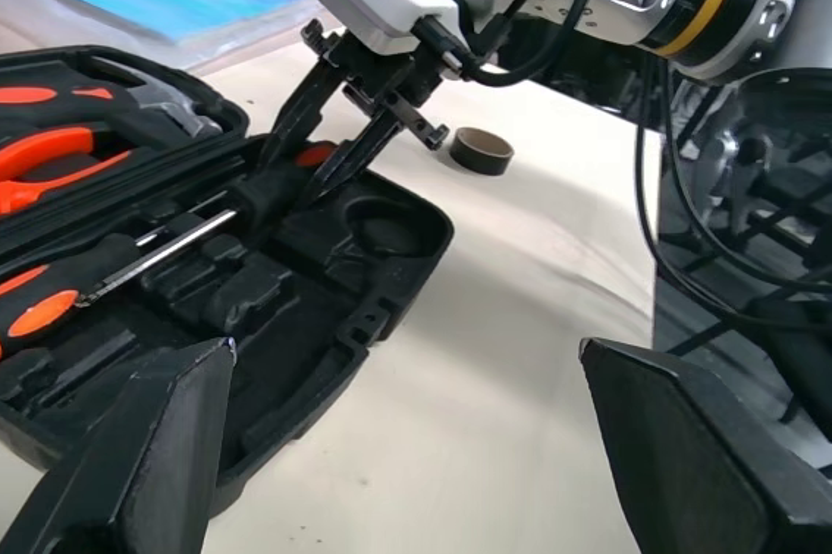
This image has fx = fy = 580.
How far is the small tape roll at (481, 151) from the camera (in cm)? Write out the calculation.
Physical size ≈ 4.8 cm
Edge pixels: (452, 142), (509, 161)
Size in the image = √((509 − 452)² + (161 − 142)²) = 60 px
Depth = focal length × physical size ÷ size in the image = 580 × 4.8 ÷ 60 = 46.4 cm
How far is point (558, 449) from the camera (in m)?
0.260
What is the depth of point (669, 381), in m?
0.078
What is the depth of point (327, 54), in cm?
27.9
